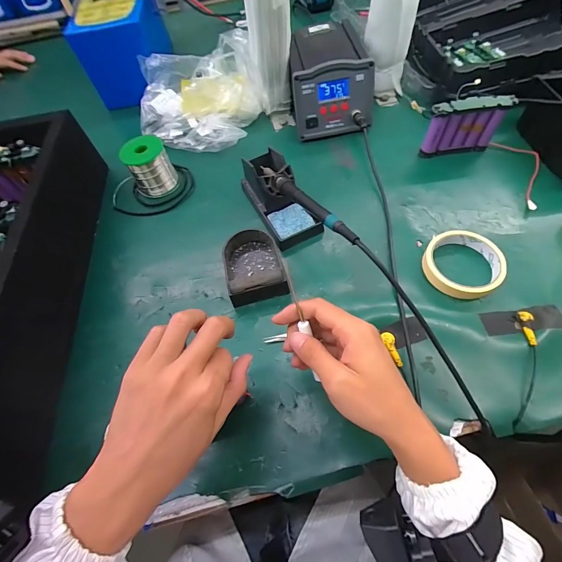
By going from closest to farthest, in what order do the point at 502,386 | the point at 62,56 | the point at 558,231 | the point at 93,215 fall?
the point at 502,386 → the point at 558,231 → the point at 93,215 → the point at 62,56

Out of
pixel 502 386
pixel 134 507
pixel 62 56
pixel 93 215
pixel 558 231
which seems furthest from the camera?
pixel 62 56

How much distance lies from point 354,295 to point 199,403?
25.0 cm

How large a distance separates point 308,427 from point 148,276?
0.984ft

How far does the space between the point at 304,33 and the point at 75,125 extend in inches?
16.48

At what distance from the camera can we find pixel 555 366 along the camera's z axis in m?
0.324

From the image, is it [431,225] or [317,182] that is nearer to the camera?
[431,225]

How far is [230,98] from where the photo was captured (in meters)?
0.574

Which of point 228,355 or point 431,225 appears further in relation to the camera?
point 431,225

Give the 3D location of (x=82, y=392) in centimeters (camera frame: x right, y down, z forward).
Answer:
(-24.4, 13.7, 38.6)

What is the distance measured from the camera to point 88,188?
492 mm

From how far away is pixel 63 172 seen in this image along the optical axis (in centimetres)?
44.3

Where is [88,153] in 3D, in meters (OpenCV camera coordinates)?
(-0.315, -0.208, 0.513)

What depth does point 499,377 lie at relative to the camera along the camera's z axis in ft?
1.077

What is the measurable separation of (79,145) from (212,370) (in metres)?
0.466

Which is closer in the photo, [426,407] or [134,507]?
[134,507]

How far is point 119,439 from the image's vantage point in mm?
209

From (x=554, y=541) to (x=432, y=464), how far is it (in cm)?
63.6

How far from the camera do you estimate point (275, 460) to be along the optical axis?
0.317 metres

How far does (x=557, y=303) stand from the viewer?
1.191 feet

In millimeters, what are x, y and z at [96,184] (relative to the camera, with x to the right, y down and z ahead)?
(-304, -158, 516)

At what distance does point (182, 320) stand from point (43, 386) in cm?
23.9

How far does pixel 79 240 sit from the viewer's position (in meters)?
0.453
